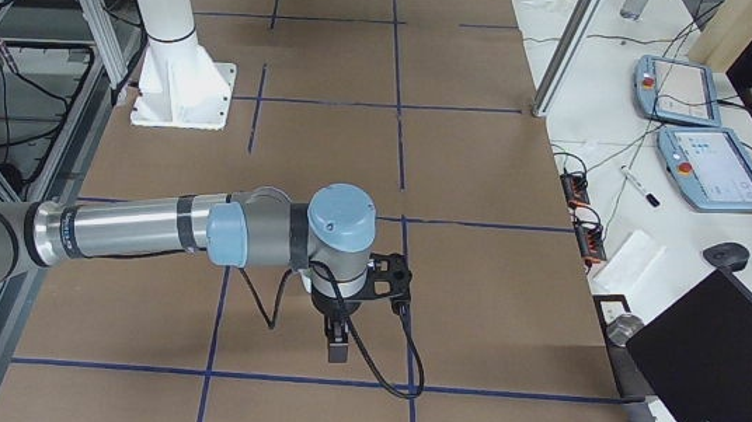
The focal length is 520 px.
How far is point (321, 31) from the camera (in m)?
1.661
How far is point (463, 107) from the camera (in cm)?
145.8
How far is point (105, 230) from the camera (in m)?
0.715
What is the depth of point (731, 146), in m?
1.482
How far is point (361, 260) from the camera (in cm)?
61.0
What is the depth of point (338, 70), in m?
1.566
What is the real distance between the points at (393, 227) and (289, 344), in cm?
37.8
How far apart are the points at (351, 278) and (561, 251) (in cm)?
76.1
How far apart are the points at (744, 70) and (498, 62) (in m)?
0.996
